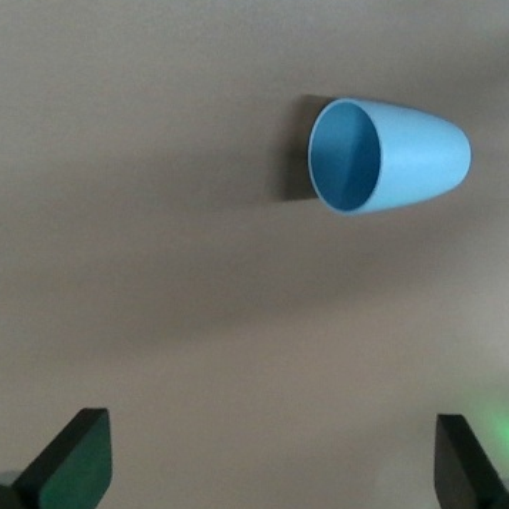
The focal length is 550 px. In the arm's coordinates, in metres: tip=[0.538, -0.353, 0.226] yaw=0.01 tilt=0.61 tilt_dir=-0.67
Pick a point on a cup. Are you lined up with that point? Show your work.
Cup: pixel (422, 164)
Going straight down, the gripper lands at: (113, 198)
Offset right in the picture ~ 0.189 m
Offset up in the picture ~ 0.006 m
Picture right, in the arm's axes = (cos(yaw), sin(yaw)) = (cos(0.01), sin(0.01)) = (1.000, 0.010)
Picture up, in the arm's axes = (-sin(yaw), cos(yaw)) = (-0.010, 1.000)
Move = offset right * picture right + offset up * picture up = 0.189 * (1.000, 0.010) + 0.006 * (-0.010, 1.000) = (0.189, 0.008) m
Target = tip + move = (0.538, -0.353) + (0.189, 0.008) = (0.727, -0.345) m
Distance to move = sqrt(0.189**2 + 0.008**2) = 0.189 m
Lined up (within 0.02 m)? 0.189 >= 0.02, so no
